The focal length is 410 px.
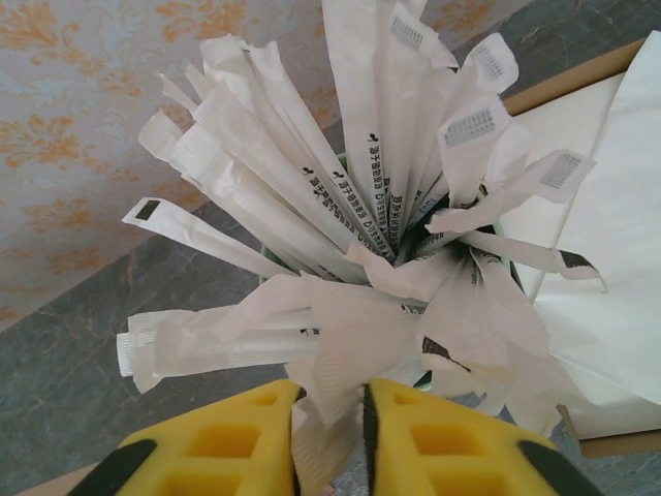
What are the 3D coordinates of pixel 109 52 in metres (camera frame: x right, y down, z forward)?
(-0.125, -0.107, 0.222)

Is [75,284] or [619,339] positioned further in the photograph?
[75,284]

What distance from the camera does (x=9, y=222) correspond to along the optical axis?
319 mm

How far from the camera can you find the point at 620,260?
0.739 feet

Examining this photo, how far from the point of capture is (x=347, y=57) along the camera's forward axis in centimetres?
11.7

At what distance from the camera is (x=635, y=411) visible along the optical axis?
21.0cm

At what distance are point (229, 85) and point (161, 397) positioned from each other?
35.7 centimetres

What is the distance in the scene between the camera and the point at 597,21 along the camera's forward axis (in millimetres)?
289

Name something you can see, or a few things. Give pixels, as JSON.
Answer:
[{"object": "wrapped straw", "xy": [322, 362]}]

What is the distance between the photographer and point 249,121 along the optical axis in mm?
131

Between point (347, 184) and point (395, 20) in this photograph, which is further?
point (347, 184)

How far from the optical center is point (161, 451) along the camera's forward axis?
6.0 centimetres

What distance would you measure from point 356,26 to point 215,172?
6.4cm

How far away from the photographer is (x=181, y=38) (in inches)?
9.08

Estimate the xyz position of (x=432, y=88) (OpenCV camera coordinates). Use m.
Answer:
(0.028, -0.044, 0.114)

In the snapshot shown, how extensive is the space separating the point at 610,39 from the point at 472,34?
9.6cm

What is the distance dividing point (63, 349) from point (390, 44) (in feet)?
1.641

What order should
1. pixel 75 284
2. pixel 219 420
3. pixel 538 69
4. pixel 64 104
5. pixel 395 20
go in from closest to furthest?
pixel 219 420 → pixel 395 20 → pixel 64 104 → pixel 538 69 → pixel 75 284
